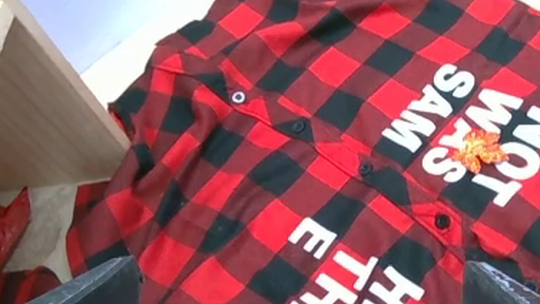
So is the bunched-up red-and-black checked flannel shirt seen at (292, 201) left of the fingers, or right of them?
left
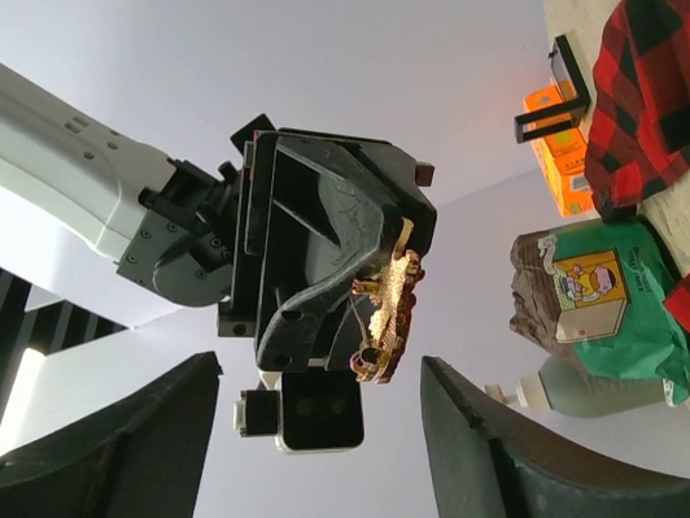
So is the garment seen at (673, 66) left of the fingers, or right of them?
right
